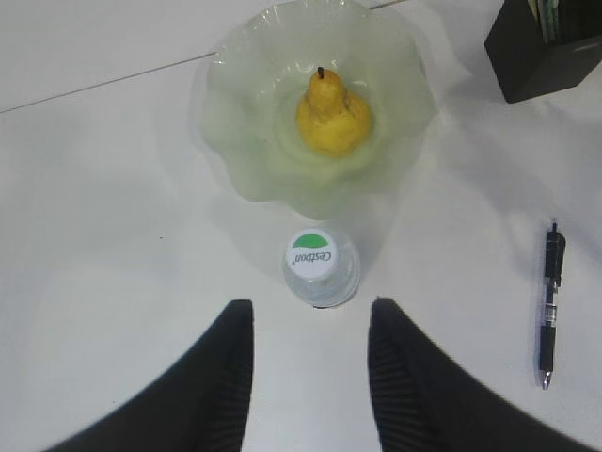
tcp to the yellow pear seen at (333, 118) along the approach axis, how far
31.6 centimeters.
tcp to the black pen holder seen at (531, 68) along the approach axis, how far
32.3 centimeters.
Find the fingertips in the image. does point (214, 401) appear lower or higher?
Lower.
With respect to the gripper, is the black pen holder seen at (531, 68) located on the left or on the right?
Right.
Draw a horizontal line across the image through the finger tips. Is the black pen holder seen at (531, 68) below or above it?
Above.
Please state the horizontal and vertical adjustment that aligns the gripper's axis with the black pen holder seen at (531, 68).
Right by 19.6 centimeters, up by 4.3 centimeters.
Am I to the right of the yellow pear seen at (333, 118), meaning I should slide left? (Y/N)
N.
